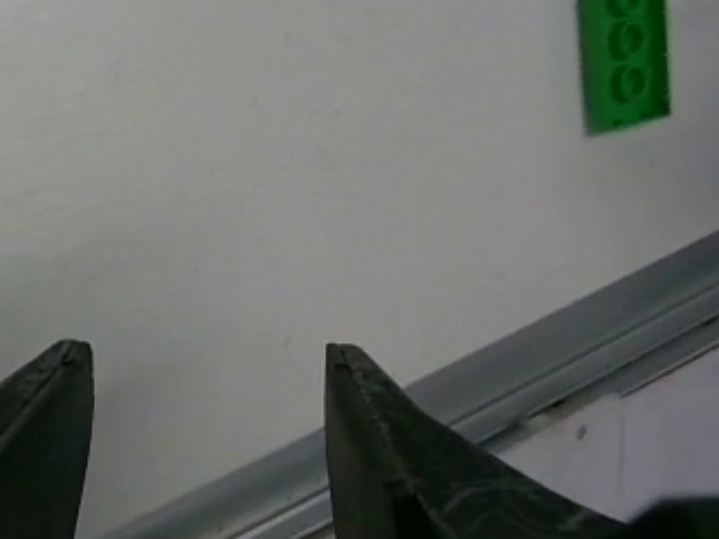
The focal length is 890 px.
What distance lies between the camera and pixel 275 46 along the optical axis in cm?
28.4

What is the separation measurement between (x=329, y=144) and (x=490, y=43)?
74 mm

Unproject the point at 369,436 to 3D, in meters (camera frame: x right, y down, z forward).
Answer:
(0.001, 0.019, 0.102)

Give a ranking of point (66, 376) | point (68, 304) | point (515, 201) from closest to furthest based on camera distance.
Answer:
point (66, 376), point (68, 304), point (515, 201)

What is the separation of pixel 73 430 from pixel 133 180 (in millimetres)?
148

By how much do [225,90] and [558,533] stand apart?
22.6 cm

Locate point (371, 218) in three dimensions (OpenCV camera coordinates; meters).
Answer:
(0.004, -0.018, 0.314)

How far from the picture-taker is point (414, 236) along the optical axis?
32.4 cm

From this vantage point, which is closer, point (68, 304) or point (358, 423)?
point (358, 423)

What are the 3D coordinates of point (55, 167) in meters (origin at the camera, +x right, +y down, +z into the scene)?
(-0.091, -0.031, 0.255)

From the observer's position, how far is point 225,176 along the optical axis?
0.930ft

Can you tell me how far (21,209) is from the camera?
252mm

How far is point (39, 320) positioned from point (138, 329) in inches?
1.26

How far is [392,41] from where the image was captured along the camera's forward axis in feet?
1.002

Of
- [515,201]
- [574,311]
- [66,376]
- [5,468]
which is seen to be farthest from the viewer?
[574,311]

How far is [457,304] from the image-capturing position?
0.339 metres

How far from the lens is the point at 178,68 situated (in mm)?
269

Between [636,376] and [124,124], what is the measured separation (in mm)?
244

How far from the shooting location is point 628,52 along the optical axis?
34.6cm

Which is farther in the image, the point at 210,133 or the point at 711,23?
the point at 711,23

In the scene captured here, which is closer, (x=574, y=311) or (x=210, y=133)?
(x=210, y=133)

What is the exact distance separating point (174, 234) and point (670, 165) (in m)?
0.215

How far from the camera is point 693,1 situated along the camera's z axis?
37.1cm
